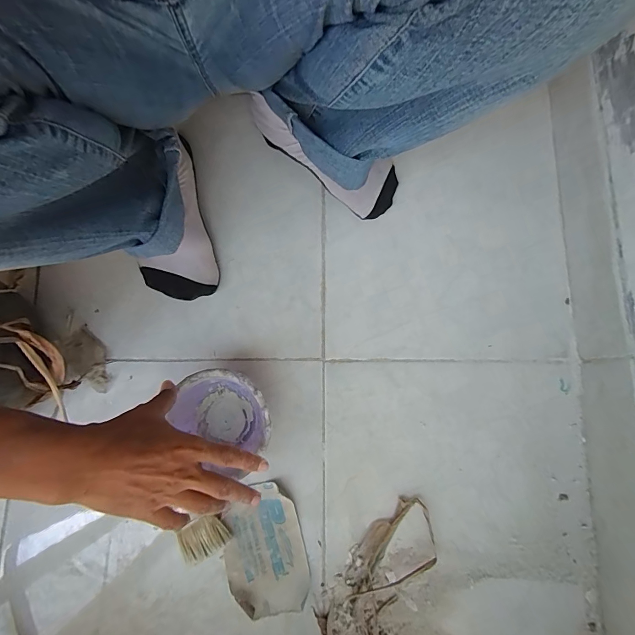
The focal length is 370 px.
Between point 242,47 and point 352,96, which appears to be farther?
point 242,47

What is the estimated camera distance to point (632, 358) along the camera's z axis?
0.392m

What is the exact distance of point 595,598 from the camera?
42.4 cm

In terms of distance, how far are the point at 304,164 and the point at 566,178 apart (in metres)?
0.360

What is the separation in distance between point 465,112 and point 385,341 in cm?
29.1

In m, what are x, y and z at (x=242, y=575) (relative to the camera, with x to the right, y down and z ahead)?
(-0.090, 0.311, 0.440)

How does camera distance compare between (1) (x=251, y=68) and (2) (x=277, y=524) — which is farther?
(2) (x=277, y=524)

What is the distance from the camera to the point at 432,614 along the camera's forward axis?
43.0 centimetres

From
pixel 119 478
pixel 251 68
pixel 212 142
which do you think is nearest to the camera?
pixel 119 478

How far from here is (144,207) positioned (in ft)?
1.149

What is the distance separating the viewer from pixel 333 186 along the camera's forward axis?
50.7 centimetres

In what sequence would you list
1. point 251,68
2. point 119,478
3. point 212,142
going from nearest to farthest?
point 119,478 < point 251,68 < point 212,142

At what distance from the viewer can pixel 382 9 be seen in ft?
0.653

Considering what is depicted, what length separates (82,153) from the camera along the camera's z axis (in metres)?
0.241

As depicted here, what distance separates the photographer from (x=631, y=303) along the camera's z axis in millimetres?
392

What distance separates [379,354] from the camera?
485mm

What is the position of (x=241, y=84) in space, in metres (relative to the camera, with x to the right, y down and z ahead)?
(-0.078, -0.239, 0.374)

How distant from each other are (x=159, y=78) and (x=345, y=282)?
11.85 inches

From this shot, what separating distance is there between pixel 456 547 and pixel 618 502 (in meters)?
0.194

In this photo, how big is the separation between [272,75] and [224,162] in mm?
198

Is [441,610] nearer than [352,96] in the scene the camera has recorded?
No

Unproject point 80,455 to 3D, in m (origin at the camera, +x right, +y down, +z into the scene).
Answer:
(-0.181, 0.106, 0.280)

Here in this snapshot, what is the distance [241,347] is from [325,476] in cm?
19.7
